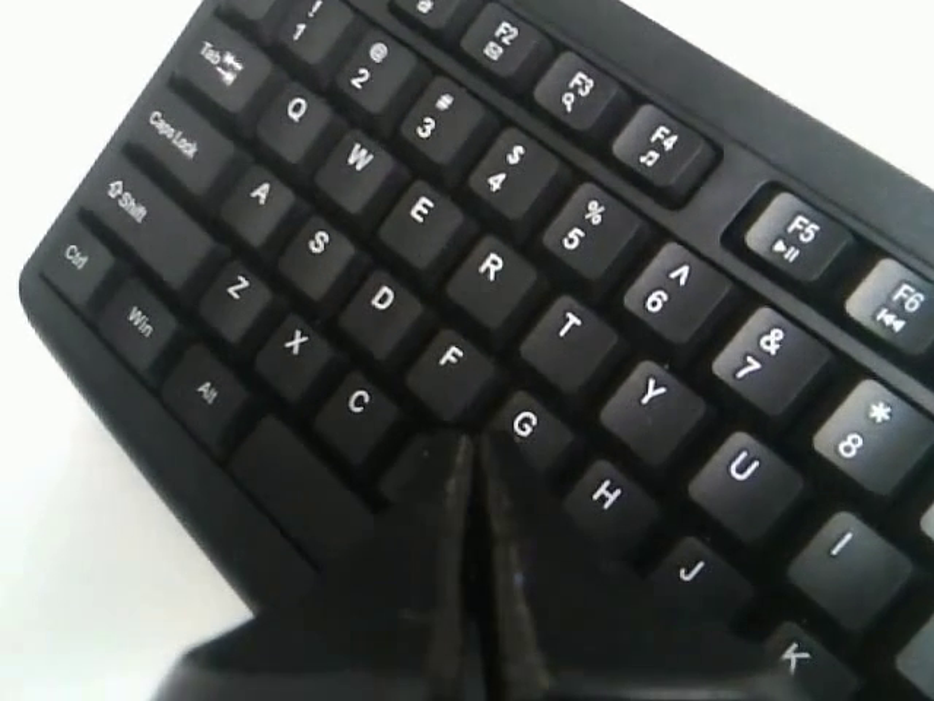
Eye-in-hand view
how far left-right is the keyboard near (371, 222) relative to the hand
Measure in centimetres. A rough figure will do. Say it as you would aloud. two centimetres to the left
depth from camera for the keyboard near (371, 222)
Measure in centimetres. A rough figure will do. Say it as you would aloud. fifteen centimetres
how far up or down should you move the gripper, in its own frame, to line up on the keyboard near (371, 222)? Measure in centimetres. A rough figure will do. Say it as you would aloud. four centimetres up
